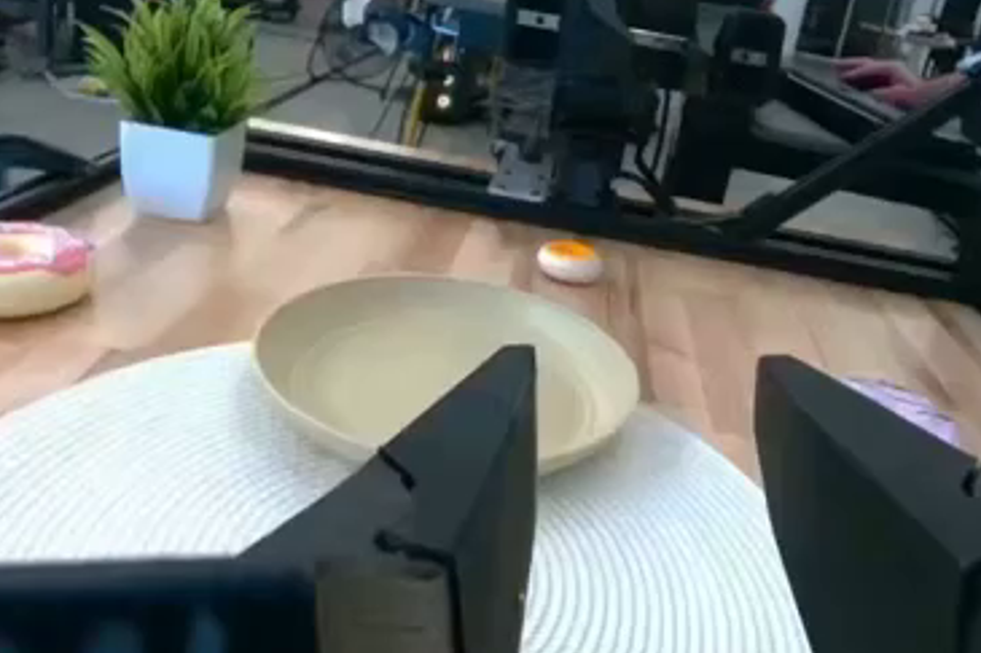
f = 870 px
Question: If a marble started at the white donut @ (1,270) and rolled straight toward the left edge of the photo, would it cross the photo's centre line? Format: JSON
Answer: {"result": "no"}

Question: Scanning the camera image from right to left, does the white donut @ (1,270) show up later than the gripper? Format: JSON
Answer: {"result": "yes"}

